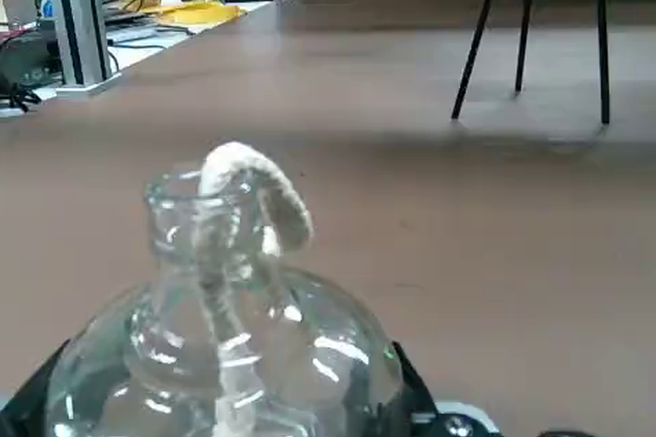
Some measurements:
<question>hey, is the white wick at column 287, row 210 to the right of the gripper right now? Return a boolean.</question>
<answer>True</answer>
<question>Compared with the alcohol lamp at column 228, row 357, is the white wick at column 287, row 210 down or up in the picture?</question>
<answer>up</answer>
<question>If the camera stays put, does the alcohol lamp at column 228, row 357 need to go right or left to end up horizontally centred?</question>
<answer>right</answer>
